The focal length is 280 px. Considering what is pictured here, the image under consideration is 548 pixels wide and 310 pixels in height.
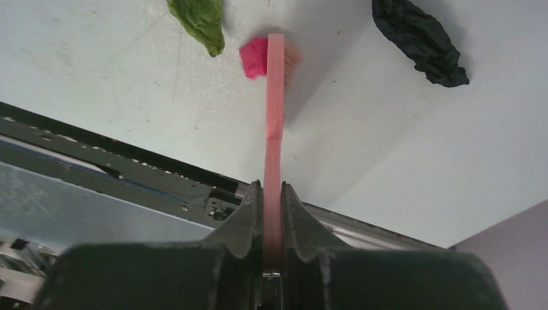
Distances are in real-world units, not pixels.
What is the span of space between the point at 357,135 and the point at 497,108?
12.3 centimetres

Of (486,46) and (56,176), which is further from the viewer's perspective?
(56,176)

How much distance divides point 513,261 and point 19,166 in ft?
2.440

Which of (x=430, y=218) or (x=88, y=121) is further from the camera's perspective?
(x=430, y=218)

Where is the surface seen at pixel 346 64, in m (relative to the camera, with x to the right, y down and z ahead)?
(0.059, -0.077, 0.237)

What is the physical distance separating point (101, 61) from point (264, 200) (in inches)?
10.10

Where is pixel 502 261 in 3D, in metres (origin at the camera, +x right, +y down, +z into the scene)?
(0.320, 0.151, 0.391)

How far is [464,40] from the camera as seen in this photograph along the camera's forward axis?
208 millimetres

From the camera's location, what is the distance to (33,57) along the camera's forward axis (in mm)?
282

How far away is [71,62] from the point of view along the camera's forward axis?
279 mm

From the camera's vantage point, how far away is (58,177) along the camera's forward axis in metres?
0.440

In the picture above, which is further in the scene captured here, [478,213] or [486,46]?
[478,213]

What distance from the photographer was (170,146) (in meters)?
0.352

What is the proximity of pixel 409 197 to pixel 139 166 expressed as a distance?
0.365 m

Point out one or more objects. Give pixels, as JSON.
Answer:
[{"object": "brush", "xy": [275, 97]}]

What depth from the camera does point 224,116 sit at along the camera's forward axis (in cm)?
30.1

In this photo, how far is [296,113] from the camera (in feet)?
0.930

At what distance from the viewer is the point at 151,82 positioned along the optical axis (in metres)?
0.283
